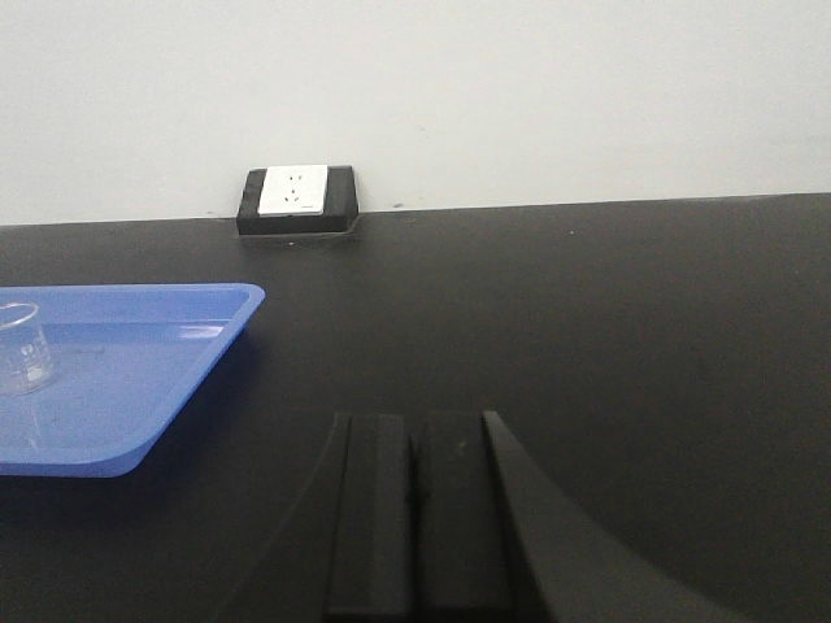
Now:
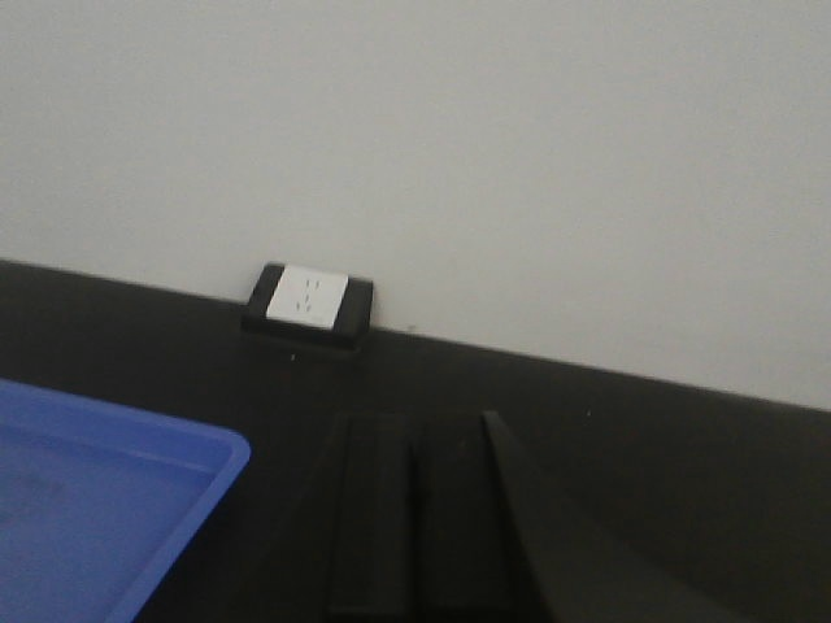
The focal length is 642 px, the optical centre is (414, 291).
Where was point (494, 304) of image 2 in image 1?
[469, 163]
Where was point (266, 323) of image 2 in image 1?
[261, 220]
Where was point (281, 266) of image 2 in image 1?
[263, 169]
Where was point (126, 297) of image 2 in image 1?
[127, 230]
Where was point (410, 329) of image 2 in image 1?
[397, 206]
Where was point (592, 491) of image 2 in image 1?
[582, 279]
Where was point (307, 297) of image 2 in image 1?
[293, 190]
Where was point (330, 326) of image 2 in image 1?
[320, 210]
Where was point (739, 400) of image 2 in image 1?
[714, 200]
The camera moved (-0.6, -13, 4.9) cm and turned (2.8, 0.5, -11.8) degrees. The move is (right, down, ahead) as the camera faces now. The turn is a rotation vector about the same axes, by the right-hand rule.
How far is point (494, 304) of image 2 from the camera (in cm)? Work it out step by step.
Match in image 1: (469, 163)
Lens distortion: small
With the camera's turn undone = (469, 163) rotated by (-2.8, -0.5, 11.8) degrees = (485, 208)
Parallax in y = 208 − 304 = -96 px
Pixels from centre = 208 − 291 = -83 px
Depth = (focal length × move down − pixels from centre × move ahead) ÷ parallax = (642 × (-13) − (-83) × 4.9) ÷ (-96) = (-8346 − (-406.7)) ÷ (-96) = -7939.3 ÷ (-96) = 82.7 cm
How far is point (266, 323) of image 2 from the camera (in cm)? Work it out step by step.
Match in image 1: (261, 220)
Lens distortion: small
With the camera's turn undone = (261, 220) rotated by (-2.8, -0.5, 11.8) degrees = (270, 221)
Parallax in y = 221 − 323 = -102 px
Pixels from centre = 221 − 291 = -70 px
Depth = (focal length × move down − pixels from centre × move ahead) ÷ parallax = (642 × (-13) − (-70) × 4.9) ÷ (-102) = (-8346 − (-343)) ÷ (-102) = -8003 ÷ (-102) = 78.5 cm
